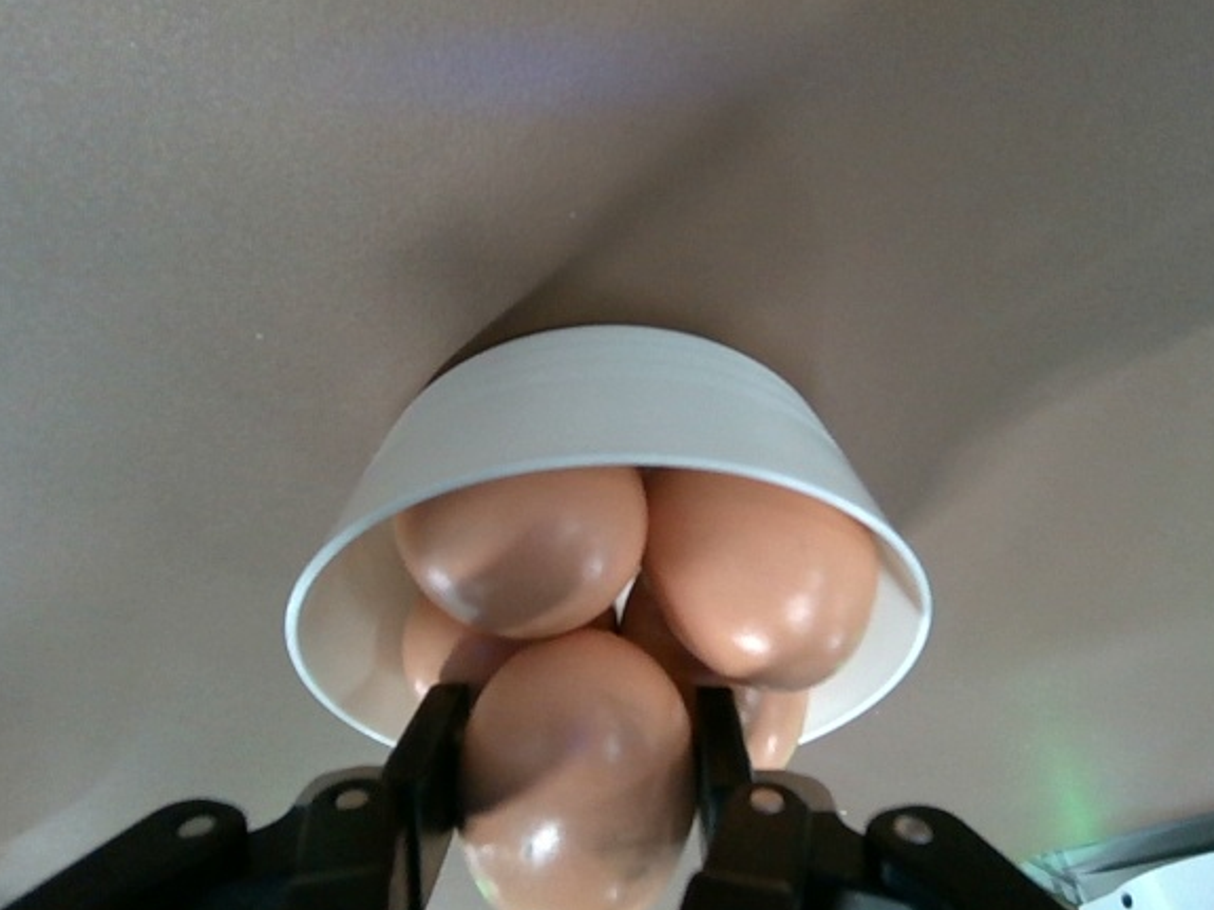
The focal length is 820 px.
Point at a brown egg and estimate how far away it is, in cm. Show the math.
Location: (575, 763)
Endpoints: (461, 784), (691, 784)
Size in pixels = 691 - 461 = 230 px
True size ≈ 3.7 cm
Depth = focal length × true size / size in pixels = 820 × 3.7 / 230 = 13.2 cm
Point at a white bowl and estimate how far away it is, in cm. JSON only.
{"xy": [598, 393], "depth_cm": 12.1}
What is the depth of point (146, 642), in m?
0.231
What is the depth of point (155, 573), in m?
0.206
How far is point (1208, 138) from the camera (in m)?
0.132
